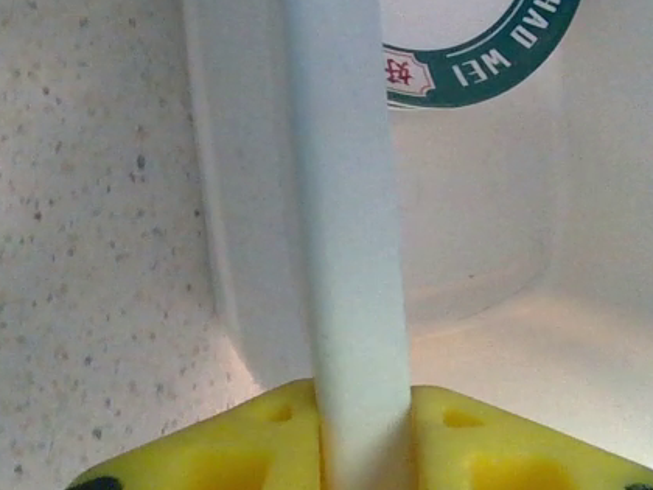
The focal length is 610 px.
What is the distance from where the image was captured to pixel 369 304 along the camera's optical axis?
7.5cm

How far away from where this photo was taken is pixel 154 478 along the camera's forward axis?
0.07 metres

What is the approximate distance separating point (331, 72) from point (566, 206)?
24.7 cm

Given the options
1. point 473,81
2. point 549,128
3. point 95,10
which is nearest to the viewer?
point 95,10

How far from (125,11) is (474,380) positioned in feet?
0.66

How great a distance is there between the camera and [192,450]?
7.3 cm

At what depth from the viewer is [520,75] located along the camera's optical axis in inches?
10.13

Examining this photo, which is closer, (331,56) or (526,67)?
(331,56)

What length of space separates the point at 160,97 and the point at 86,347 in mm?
100

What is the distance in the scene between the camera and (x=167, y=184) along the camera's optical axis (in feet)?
0.79

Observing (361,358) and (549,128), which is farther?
(549,128)

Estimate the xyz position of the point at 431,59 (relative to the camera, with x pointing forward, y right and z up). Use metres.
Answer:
(0.245, 0.044, 0.077)

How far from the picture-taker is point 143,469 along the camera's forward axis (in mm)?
69

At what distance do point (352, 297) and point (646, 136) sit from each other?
0.23 metres

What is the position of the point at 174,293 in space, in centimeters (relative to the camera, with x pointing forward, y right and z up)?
(24.7, -6.0, -1.9)

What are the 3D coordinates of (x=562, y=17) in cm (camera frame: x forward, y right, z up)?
(25.9, 10.6, 10.2)

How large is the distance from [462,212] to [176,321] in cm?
13.3

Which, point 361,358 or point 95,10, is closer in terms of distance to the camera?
point 361,358

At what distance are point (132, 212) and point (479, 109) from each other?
0.15m

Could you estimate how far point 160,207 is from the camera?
0.792ft

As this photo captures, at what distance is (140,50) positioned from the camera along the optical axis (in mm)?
232

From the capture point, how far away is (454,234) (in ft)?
0.91

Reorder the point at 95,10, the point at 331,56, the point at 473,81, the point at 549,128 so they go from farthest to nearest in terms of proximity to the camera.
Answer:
the point at 549,128 > the point at 473,81 > the point at 95,10 > the point at 331,56
